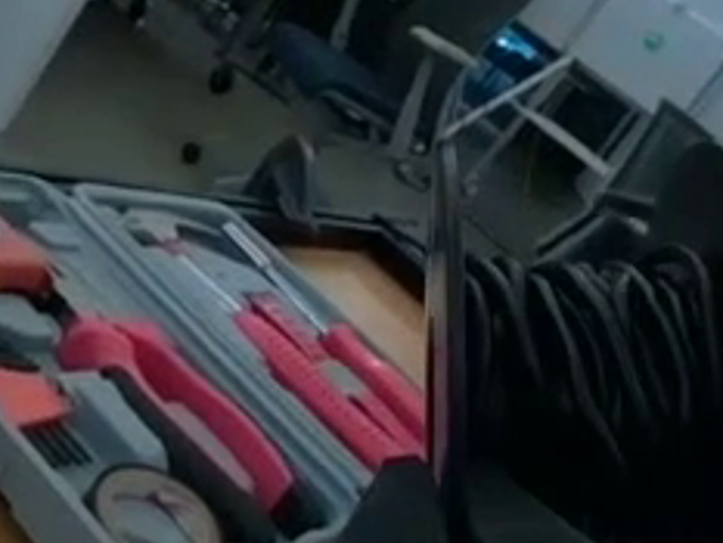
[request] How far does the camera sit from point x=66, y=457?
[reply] Depth: 29.5cm.
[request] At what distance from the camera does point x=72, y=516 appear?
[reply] It's roughly 25.9cm from the lens.
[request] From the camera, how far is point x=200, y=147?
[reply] Roughly 338.5cm from the viewpoint.
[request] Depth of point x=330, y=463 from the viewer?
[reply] Depth: 36.7cm.
